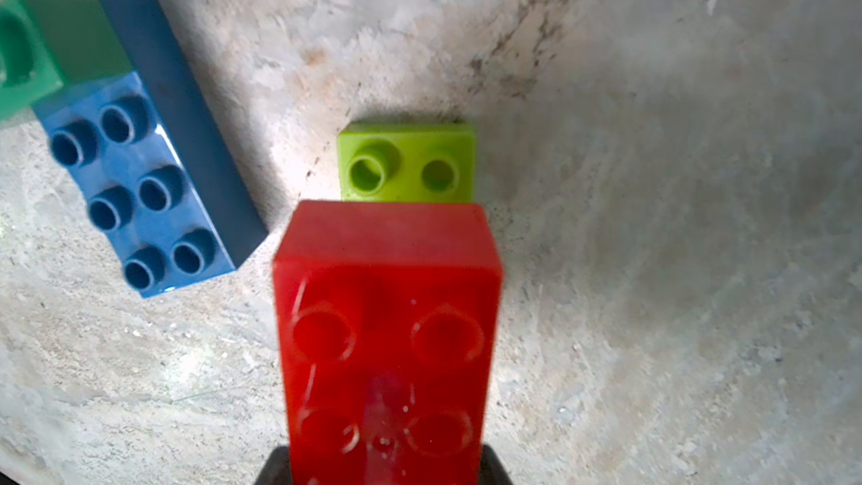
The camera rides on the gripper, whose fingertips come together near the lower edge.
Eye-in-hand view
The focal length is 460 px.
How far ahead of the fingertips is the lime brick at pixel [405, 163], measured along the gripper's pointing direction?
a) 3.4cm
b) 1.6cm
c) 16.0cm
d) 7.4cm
a)
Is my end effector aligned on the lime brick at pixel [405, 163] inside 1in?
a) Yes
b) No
b)
